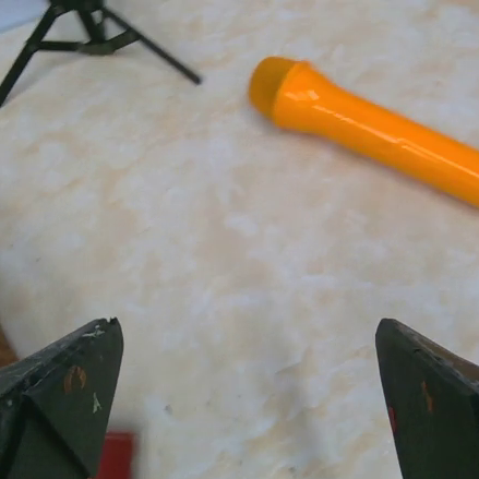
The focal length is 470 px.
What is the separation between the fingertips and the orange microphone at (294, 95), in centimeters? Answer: ~22.2 cm
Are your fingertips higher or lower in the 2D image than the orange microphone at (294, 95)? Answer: lower
